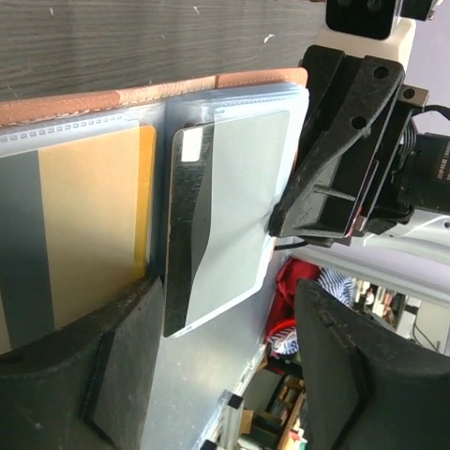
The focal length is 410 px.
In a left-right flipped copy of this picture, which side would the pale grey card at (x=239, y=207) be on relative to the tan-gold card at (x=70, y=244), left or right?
left
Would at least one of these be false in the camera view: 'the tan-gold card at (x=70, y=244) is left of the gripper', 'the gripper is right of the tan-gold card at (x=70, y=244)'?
no
